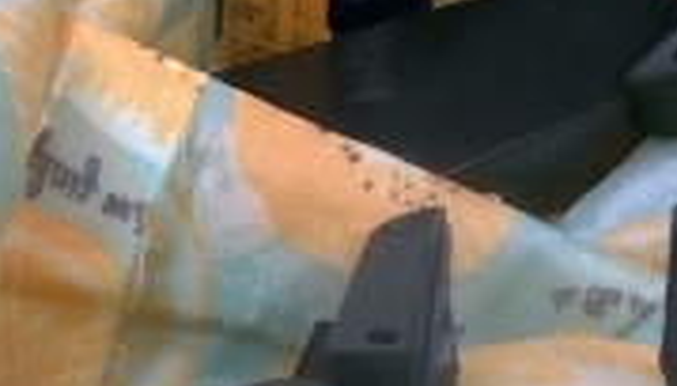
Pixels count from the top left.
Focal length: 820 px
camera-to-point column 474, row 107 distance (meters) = 0.163
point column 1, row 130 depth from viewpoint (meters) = 0.105
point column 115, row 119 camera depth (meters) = 0.121
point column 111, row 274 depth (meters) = 0.119
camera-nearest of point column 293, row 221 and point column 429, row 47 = point column 293, row 221
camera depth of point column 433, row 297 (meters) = 0.083
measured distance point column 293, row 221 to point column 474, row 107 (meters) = 0.057
